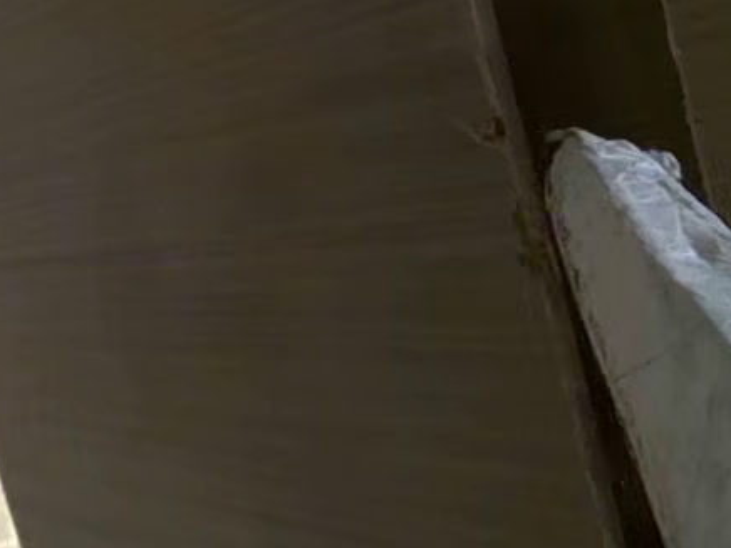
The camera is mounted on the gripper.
Input: Camera distance of the surface at (311, 15) in centimetres?
Output: Around 22.2cm.
Input: Camera distance of the surface at (307, 515) in centimetres?
Output: Around 27.8cm.
Input: Camera distance of the surface at (168, 451) in centimetres?
Output: Around 31.6cm.
Input: Camera distance of the surface at (250, 491) in centimetres?
Output: Around 29.2cm.
